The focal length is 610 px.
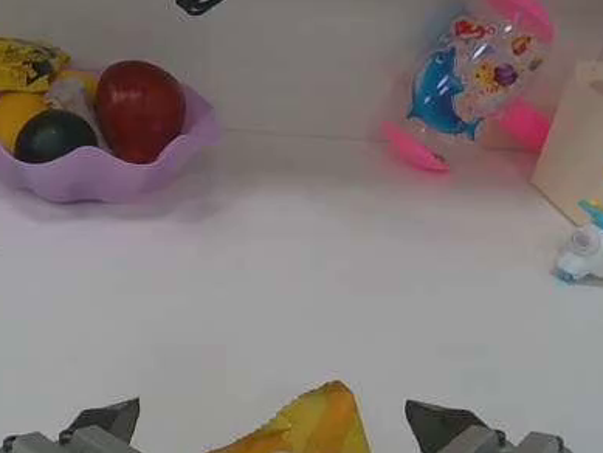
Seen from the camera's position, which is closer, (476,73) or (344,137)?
(476,73)

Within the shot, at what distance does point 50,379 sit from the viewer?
0.294 m

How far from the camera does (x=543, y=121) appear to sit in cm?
69.1

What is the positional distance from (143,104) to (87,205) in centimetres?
9.5

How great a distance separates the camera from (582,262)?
466 mm

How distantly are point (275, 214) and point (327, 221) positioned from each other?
0.043 m

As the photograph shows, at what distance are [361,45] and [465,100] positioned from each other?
0.125m

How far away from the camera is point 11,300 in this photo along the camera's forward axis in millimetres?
341

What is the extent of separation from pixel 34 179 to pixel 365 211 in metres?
0.265

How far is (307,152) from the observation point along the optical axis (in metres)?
0.617

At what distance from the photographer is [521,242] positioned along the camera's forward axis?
0.524 metres

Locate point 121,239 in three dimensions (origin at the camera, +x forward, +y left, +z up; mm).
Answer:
(421, 127, -9)

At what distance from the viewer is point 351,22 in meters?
0.615

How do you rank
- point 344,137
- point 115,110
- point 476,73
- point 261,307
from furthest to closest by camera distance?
point 344,137 > point 476,73 > point 115,110 > point 261,307

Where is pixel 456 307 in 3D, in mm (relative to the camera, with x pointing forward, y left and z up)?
(419, -104, -56)

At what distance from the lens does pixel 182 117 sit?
515mm

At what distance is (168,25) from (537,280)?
1.288 feet

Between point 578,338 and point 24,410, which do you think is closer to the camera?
point 24,410

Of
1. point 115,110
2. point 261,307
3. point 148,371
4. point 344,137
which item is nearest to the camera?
point 148,371

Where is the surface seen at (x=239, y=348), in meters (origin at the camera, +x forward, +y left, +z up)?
(0.342, 0.036, -0.070)

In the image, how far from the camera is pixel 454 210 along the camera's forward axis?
0.558m

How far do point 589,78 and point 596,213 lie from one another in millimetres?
187

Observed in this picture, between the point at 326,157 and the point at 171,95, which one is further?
the point at 326,157
